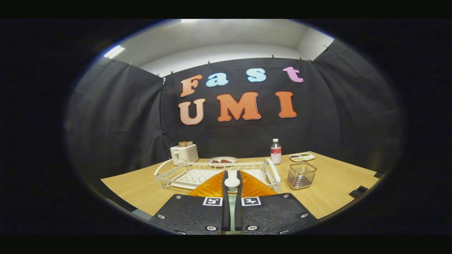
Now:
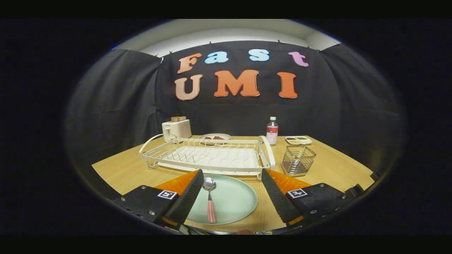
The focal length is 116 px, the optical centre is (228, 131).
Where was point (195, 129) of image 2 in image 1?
[202, 153]
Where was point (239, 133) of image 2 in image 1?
[244, 155]
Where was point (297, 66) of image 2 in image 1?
[293, 83]
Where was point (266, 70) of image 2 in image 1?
[265, 91]
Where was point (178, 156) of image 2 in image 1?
[191, 178]
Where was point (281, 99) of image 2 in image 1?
[281, 120]
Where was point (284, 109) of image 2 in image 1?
[285, 130]
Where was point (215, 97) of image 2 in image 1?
[219, 121]
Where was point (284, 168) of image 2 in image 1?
[290, 183]
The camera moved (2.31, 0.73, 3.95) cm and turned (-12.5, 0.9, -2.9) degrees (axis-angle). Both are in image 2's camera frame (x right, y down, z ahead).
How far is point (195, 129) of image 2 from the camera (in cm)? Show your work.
Match in image 1: (202, 153)
Lens distortion: small
Without the rotation = (202, 153) rotated by (12.5, -0.9, 2.9) degrees = (200, 126)
Parallax in x = 200 - 195 = 5 px, too small to triangulate
Depth ~ 94.3 cm
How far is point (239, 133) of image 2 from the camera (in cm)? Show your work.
Match in image 1: (244, 155)
Lens distortion: small
Without the rotation = (244, 155) rotated by (12.5, -0.9, 2.9) degrees = (241, 130)
Parallax in y = 130 - 133 = -3 px, too small to triangulate
Depth ~ 88.3 cm
